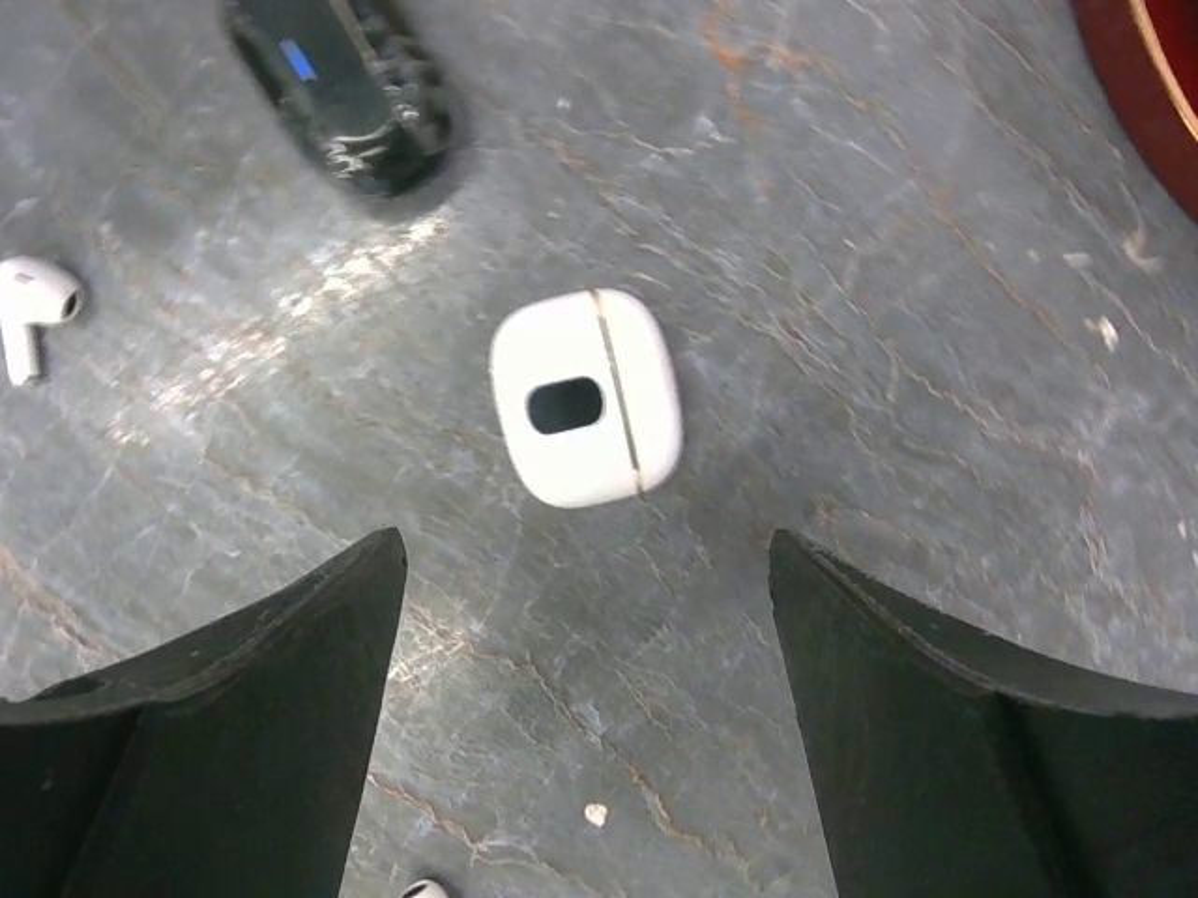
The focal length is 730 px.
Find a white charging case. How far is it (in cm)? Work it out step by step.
Position in the image: (584, 384)
Opposite edges: (562, 295), (611, 501)
Apparent size = sqrt((611 - 562)^2 + (501 - 295)^2) = 212 px
True size ≈ 5.2 cm
Depth = focal length * true size / apparent size = 730 * 5.2 / 212 = 17.9 cm
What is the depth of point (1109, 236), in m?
0.206
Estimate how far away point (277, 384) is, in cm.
19.5
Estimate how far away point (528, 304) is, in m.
0.197
